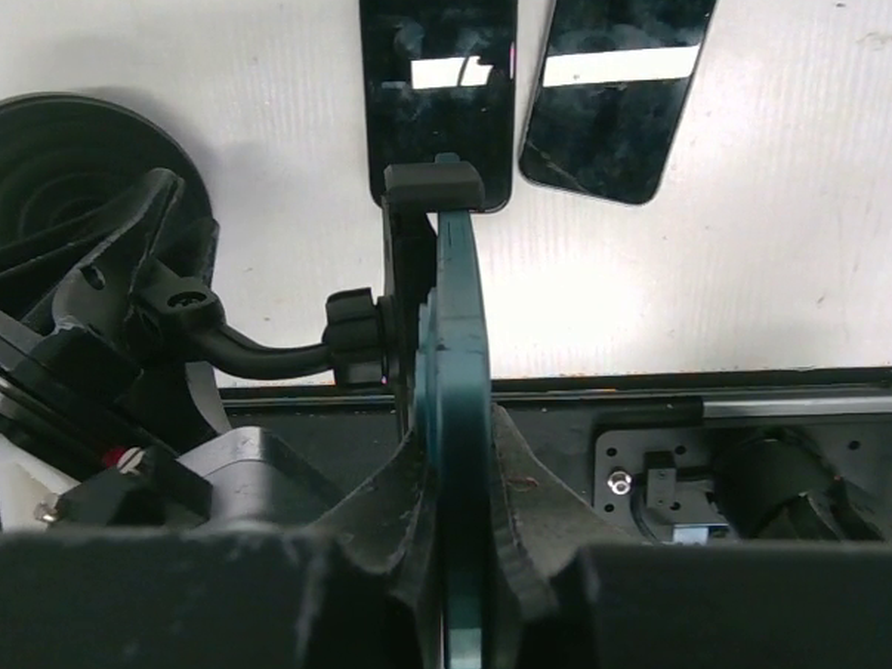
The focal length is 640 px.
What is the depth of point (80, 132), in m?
0.29
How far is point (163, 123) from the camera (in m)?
0.32
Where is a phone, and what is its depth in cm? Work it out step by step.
Pixel: (627, 28)
Endpoints: (541, 61), (685, 94)
Span in pixels = sqrt((685 - 541)^2 + (94 - 61)^2) = 148 px
True span ≈ 6.9 cm
Distance = focal length * true span / span in pixels = 640 * 6.9 / 148 = 29.8 cm
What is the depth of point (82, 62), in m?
0.31
